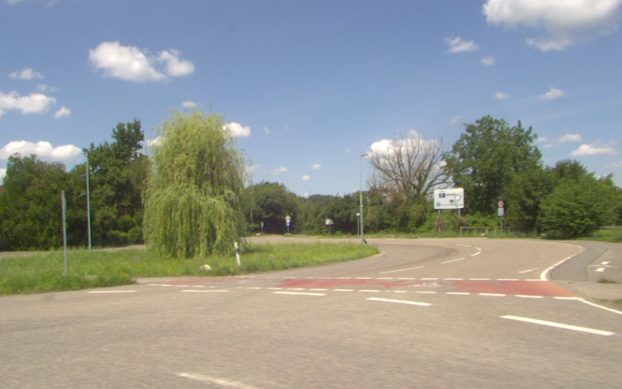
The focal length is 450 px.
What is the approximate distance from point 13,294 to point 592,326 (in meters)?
14.2

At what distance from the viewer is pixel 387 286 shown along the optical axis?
12.0m

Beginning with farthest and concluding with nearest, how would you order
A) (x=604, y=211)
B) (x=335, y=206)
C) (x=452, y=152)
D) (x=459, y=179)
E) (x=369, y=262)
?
(x=335, y=206) > (x=452, y=152) > (x=459, y=179) > (x=604, y=211) > (x=369, y=262)

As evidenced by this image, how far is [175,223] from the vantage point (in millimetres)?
25941

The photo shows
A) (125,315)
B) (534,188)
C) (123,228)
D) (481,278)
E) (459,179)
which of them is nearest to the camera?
(125,315)

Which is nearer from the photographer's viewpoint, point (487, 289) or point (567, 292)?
point (567, 292)

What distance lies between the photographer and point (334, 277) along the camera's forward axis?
15.7 meters

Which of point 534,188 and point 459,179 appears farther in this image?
point 459,179

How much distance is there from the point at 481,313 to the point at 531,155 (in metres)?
59.1

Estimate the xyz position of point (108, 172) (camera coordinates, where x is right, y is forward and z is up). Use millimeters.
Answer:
(-26412, 56707, 2818)

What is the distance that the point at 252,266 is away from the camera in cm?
1838

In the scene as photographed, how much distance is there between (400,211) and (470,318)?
58.3 meters

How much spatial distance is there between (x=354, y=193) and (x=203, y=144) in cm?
5508

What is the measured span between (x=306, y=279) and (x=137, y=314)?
7.43 metres

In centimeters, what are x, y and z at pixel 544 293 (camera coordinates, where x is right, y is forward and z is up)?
(506, 1013, -210)

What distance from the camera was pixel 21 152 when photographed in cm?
4137

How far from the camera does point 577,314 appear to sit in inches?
311

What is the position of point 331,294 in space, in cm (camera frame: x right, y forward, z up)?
(50, 1083, -234)

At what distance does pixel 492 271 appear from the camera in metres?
15.5

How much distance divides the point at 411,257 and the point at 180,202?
13.3m

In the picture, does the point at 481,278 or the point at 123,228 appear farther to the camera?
the point at 123,228

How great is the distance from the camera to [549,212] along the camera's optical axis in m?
34.7

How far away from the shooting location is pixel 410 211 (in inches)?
2605
